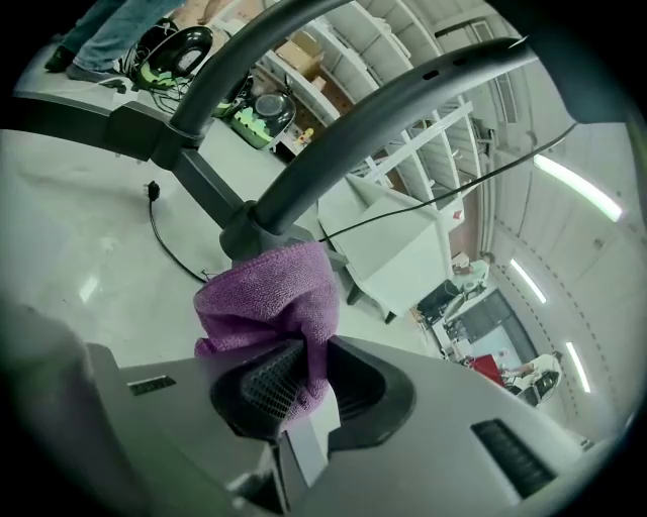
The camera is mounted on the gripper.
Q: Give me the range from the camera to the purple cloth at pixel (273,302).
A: 0.094m, roughly.
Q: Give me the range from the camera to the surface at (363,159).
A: 0.131m, roughly.
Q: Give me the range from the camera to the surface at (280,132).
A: 0.823m, roughly.
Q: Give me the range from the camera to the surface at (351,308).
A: 0.550m, roughly.
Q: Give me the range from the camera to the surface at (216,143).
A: 0.476m, roughly.
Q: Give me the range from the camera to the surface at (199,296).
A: 0.100m, roughly.
